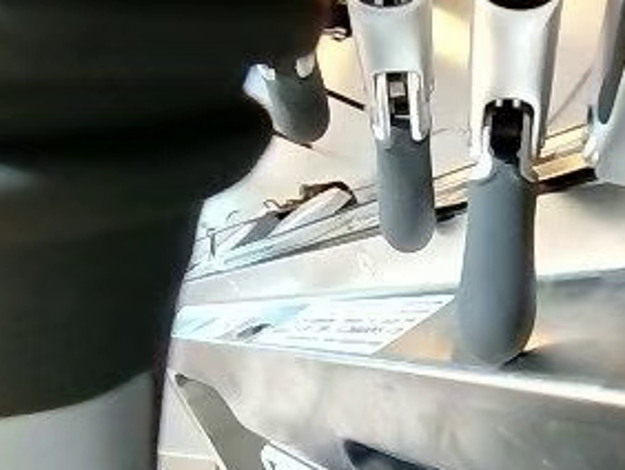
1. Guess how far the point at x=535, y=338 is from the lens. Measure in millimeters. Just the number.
120
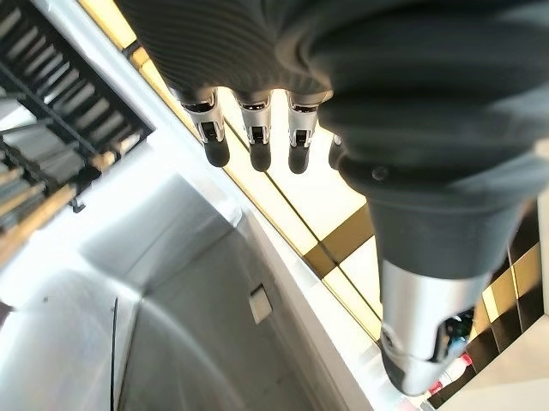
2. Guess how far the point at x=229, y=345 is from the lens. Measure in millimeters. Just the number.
284
